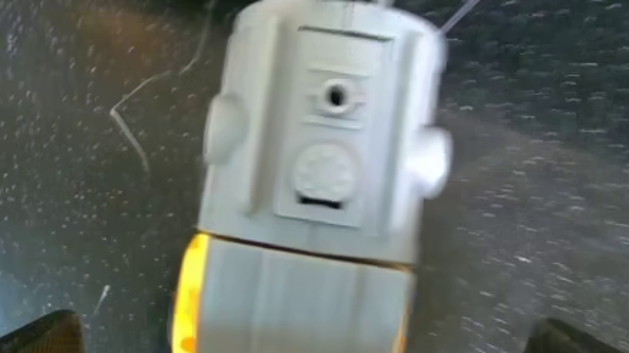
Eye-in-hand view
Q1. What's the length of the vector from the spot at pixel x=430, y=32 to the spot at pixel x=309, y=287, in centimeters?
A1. I get 5.5 centimeters.

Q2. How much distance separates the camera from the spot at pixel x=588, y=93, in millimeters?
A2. About 174 millimeters from the camera.

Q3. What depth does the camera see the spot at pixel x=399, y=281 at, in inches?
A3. About 3.5 inches.

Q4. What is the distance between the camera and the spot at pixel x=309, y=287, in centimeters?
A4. It's about 8.7 centimeters away.

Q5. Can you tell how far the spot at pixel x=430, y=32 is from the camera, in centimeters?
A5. The depth is 9.5 centimeters.

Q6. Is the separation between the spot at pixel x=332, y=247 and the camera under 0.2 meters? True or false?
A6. true

